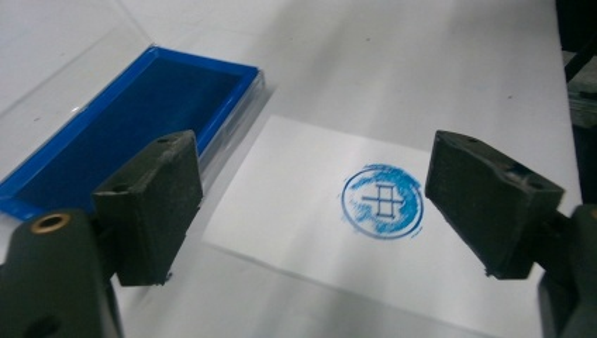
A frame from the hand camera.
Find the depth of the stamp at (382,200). 153mm.
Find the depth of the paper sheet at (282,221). 149mm.
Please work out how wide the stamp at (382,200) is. 40mm.
